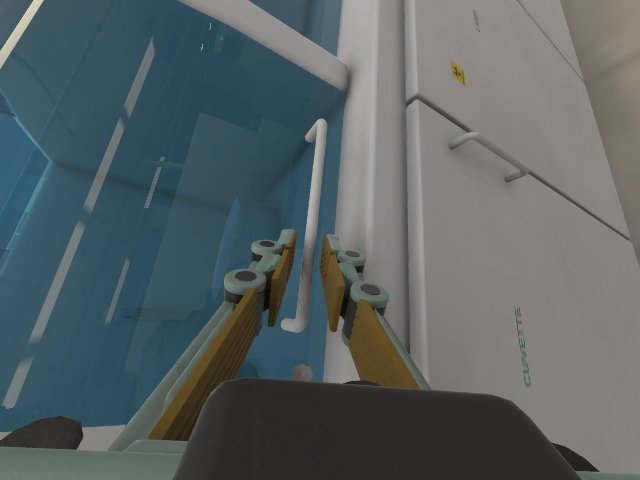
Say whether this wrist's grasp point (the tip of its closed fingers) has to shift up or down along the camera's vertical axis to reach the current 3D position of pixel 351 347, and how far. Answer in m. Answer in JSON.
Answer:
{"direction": "down", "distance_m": 0.041}

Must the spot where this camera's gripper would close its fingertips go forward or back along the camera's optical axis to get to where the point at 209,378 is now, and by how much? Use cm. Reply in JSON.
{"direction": "back", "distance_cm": 12.8}

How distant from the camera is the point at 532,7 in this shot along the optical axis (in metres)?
0.65

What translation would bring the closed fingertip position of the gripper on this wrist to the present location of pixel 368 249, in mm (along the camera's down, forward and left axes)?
(-7, 20, -55)

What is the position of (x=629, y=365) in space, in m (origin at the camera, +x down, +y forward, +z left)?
(0.212, 0.418, -0.522)

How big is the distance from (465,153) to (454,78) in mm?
117

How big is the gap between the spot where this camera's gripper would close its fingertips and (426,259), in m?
0.11

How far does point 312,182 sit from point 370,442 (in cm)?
22.0

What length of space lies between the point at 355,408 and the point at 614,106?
1259mm

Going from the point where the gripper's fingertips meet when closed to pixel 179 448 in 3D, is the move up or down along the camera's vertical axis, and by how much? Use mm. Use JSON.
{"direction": "down", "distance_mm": 19}

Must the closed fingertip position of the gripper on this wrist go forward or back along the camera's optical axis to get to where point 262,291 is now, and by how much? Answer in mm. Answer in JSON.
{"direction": "back", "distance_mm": 77}

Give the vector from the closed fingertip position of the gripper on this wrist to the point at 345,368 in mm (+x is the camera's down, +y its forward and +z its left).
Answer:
(95, 9, -33)

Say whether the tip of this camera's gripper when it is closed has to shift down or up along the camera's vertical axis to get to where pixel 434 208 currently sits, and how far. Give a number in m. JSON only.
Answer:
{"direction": "up", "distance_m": 0.047}

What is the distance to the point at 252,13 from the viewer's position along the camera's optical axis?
0.922 feet

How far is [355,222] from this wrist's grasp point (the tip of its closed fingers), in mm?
73

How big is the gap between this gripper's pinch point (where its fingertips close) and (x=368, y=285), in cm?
7.7

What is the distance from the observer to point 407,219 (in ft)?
0.84

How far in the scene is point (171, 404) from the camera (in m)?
0.06

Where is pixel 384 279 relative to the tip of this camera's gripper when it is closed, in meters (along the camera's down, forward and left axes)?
(0.020, 0.018, -0.069)

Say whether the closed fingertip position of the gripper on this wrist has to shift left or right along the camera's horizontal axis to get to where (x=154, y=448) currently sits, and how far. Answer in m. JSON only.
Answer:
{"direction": "left", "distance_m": 0.016}
